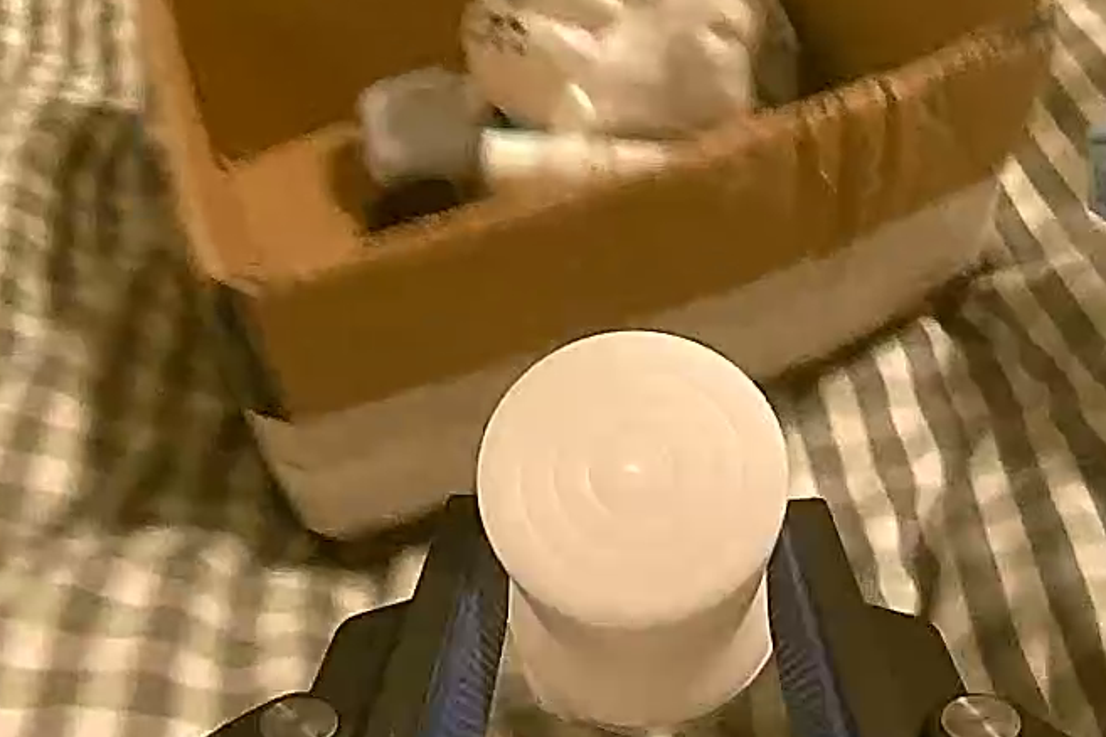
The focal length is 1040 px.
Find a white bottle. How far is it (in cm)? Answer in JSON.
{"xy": [632, 530], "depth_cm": 10.0}
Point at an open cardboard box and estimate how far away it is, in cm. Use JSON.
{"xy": [674, 244], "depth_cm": 21.8}
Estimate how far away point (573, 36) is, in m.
0.303
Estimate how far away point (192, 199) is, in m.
0.199
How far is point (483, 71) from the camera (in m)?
0.314
